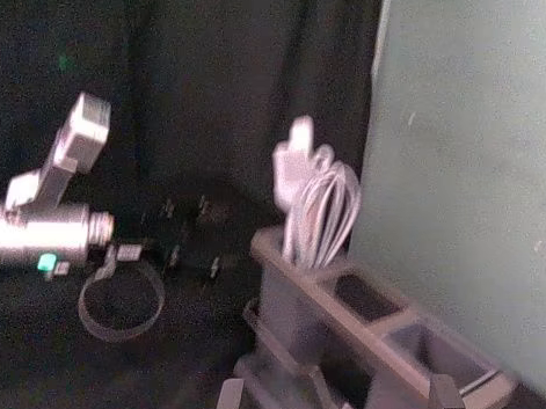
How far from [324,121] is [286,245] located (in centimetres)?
63.9

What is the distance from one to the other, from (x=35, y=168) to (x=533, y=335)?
928mm

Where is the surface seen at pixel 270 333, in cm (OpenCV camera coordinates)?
(-0.2, 12.0, 42.2)

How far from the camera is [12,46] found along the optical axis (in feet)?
2.414

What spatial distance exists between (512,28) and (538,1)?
5.2cm

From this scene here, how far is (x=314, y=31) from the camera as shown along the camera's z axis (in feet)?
3.042

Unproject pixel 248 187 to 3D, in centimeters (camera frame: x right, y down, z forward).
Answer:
(-5.3, -3.8, 104.1)

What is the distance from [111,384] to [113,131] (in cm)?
53.0

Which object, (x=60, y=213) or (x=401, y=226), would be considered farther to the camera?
(x=401, y=226)

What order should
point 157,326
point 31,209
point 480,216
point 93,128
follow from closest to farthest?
point 93,128 → point 31,209 → point 157,326 → point 480,216

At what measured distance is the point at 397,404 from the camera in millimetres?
288

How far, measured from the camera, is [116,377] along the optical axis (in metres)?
0.452

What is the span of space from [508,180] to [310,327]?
55.5cm

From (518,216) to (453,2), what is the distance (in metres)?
0.400

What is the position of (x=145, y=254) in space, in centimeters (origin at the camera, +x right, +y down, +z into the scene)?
(-13.0, 5.2, 47.9)

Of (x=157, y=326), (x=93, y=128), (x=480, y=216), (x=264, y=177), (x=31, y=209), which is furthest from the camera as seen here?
(x=264, y=177)

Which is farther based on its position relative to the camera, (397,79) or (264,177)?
(264,177)

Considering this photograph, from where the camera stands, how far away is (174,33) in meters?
0.842

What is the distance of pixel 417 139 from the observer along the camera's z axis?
0.921 meters

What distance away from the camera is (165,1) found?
0.814 meters

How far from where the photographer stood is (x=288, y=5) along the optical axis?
89.3 cm

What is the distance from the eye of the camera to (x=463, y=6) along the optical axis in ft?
2.617
